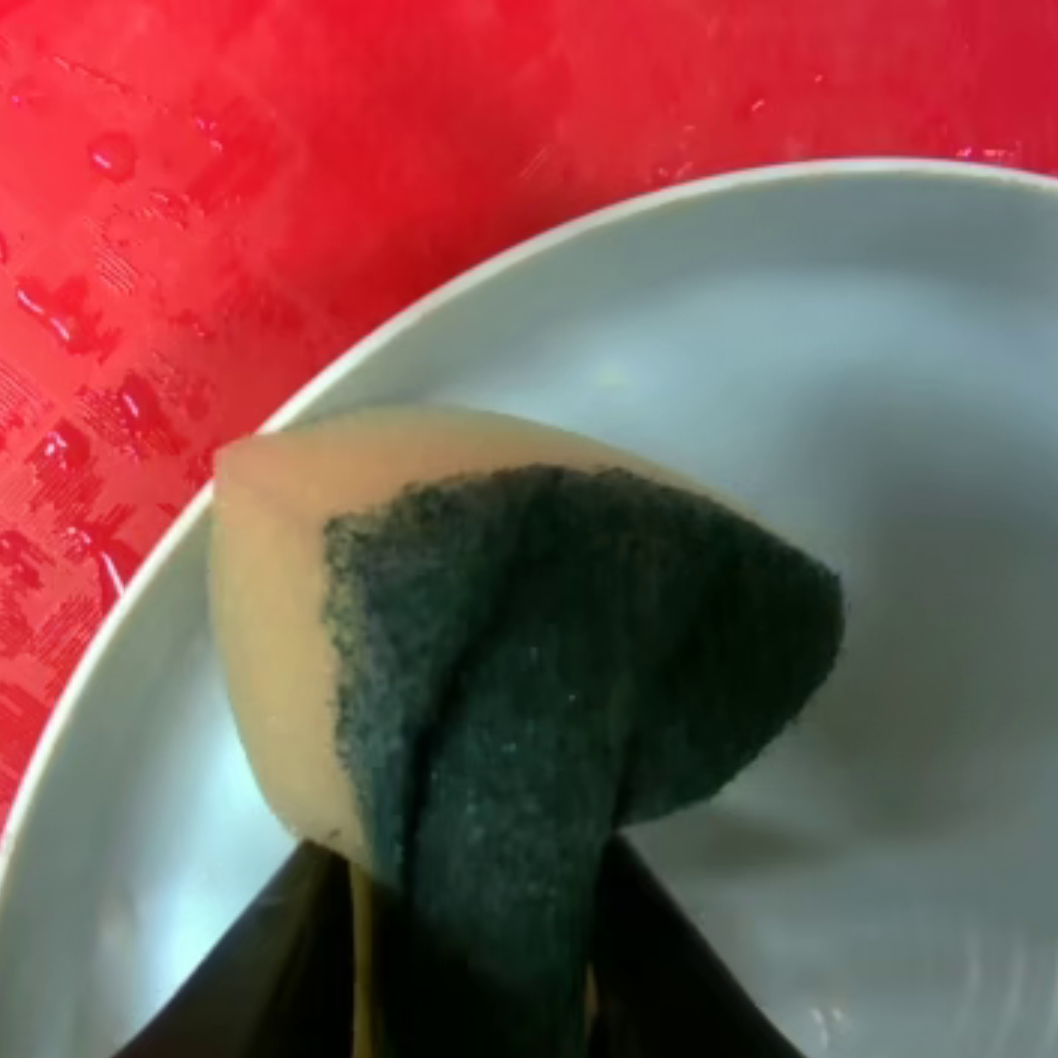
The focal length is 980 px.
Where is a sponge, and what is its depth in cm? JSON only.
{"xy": [523, 639], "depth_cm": 7.5}
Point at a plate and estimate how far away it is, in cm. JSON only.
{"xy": [1029, 873], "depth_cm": 12.8}
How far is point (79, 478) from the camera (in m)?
0.103
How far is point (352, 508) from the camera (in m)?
0.075
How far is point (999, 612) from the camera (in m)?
0.124
